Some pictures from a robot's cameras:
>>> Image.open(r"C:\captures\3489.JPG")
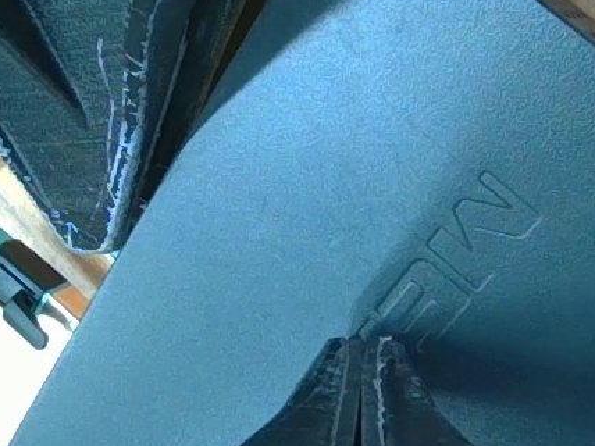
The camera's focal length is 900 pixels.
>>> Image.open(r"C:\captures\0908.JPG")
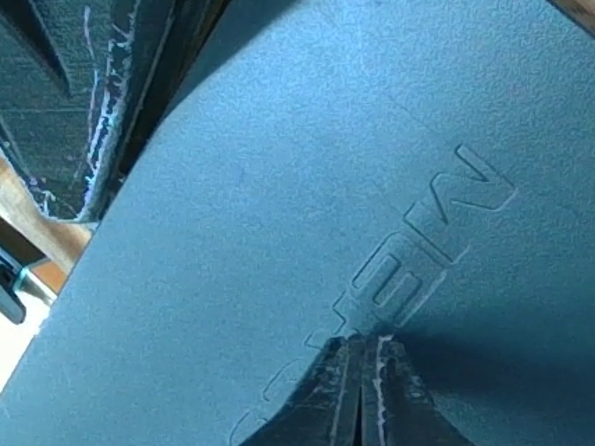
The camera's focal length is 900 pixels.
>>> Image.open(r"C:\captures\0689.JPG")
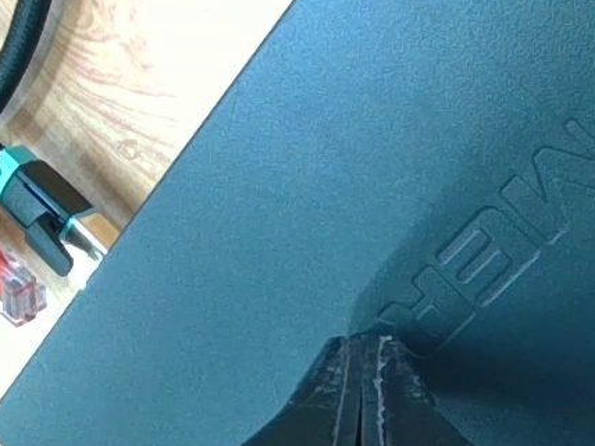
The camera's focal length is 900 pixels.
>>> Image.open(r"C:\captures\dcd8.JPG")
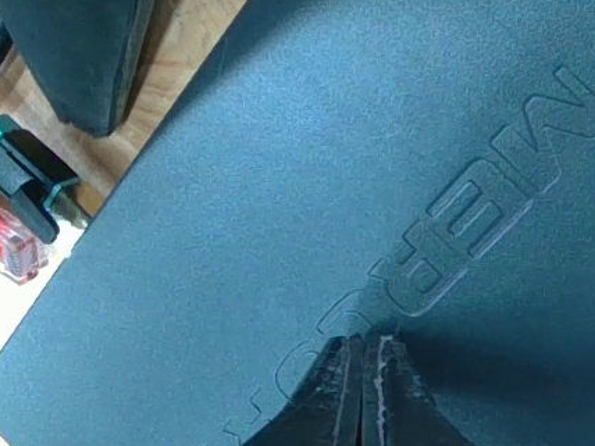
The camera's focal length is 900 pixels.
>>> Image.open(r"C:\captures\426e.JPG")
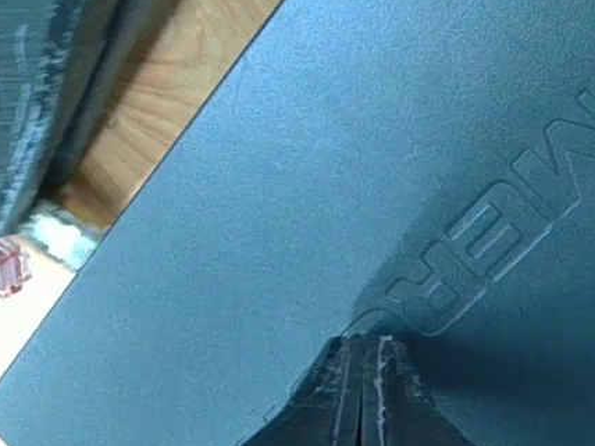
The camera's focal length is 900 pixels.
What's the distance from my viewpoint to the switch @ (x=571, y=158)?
0.131 m
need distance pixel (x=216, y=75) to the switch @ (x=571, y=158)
0.078 m
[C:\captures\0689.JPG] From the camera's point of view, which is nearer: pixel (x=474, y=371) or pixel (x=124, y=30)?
pixel (x=474, y=371)
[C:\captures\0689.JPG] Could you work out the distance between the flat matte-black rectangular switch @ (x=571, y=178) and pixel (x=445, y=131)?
0.020 m
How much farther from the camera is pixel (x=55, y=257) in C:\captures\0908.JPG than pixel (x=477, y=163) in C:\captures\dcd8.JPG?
0.074 m
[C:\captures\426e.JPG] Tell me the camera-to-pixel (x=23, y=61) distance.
0.154 m
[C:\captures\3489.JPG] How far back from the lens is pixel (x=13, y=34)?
0.140 m
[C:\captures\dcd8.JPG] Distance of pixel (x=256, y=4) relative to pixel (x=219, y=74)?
0.013 m
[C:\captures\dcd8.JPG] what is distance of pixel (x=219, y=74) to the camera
0.152 m
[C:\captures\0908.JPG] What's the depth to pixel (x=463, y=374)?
0.145 m
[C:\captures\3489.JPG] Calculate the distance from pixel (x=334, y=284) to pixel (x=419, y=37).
0.043 m
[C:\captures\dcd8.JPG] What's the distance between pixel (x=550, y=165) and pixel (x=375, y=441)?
0.054 m
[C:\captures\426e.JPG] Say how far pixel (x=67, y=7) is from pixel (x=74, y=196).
0.072 m
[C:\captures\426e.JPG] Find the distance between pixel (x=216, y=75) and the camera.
0.181 m
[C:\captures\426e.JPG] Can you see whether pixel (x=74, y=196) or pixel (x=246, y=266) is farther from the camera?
pixel (x=74, y=196)
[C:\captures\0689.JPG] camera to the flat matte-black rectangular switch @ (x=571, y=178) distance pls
0.130 m
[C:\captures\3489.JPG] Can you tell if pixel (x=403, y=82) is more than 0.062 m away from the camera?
yes
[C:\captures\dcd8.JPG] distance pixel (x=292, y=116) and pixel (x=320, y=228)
0.019 m
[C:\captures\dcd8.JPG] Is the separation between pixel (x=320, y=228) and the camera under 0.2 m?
yes
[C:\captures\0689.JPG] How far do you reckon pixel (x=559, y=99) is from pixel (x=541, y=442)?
0.055 m
